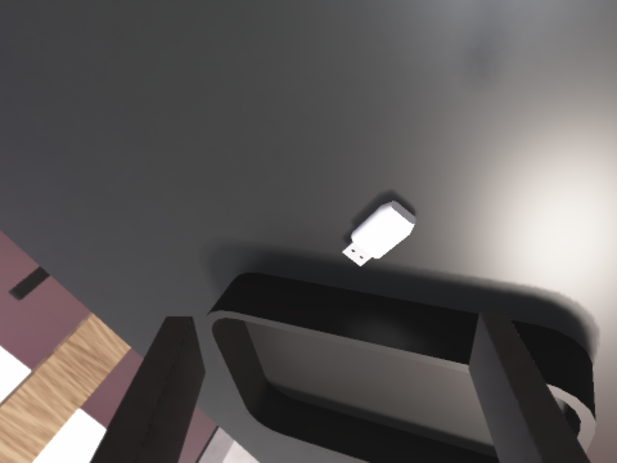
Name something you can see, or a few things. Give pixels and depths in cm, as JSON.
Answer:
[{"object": "USB stick", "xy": [379, 233], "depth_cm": 20.5}, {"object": "tray", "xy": [369, 385], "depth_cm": 29.8}]

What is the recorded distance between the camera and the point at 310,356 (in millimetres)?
305

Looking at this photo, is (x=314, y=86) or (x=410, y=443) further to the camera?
(x=410, y=443)

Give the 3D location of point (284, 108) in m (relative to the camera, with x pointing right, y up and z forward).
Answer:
(-0.010, 0.052, 0.193)

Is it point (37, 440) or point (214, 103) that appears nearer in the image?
point (214, 103)

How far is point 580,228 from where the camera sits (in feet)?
0.560

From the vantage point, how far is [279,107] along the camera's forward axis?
0.636 ft

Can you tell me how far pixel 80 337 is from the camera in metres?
1.528

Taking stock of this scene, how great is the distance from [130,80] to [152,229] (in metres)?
0.101

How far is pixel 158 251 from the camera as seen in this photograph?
0.995 ft

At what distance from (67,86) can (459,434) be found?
12.19 inches

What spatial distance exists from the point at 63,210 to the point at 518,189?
0.289 meters

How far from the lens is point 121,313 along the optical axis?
38.6 centimetres

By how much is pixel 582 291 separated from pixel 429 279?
67 millimetres

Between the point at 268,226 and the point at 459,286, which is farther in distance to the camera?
the point at 268,226

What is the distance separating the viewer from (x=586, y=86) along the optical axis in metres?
0.140

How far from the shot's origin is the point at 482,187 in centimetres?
17.7

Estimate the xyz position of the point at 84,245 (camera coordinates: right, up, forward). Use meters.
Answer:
(-0.162, -0.010, 0.338)
